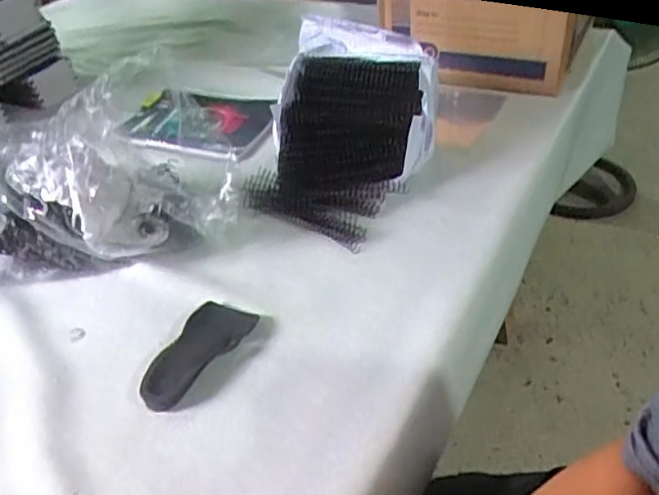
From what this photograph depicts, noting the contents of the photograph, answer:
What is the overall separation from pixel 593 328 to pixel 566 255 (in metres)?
0.255

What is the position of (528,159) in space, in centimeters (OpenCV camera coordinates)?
(24.1, -10.7, 72.9)

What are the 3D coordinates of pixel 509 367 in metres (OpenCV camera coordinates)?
(0.439, 0.292, 1.467)

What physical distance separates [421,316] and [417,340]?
0.030m

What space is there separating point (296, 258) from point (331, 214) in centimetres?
7.1

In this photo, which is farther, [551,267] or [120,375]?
[551,267]

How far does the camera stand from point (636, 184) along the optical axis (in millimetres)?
2007

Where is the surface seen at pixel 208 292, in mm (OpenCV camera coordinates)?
(-118, 44, 587)

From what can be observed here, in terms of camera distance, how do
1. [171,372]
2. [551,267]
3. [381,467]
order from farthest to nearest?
[551,267] > [171,372] > [381,467]

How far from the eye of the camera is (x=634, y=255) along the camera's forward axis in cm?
173.3

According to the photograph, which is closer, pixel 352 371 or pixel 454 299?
pixel 352 371

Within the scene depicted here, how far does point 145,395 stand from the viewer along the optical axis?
490mm

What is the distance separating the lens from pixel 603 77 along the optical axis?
0.970 metres

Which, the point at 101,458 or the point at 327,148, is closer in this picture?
the point at 101,458

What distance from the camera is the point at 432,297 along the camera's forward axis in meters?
0.562

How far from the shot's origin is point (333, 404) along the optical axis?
1.572ft

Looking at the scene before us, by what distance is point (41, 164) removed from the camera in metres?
0.576

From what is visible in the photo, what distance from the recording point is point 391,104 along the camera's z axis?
718mm

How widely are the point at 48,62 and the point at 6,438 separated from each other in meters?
0.646

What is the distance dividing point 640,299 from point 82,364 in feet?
4.911

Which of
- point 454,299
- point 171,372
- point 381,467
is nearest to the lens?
point 381,467

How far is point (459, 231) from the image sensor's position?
0.633 m

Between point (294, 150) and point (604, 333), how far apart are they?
3.787 feet
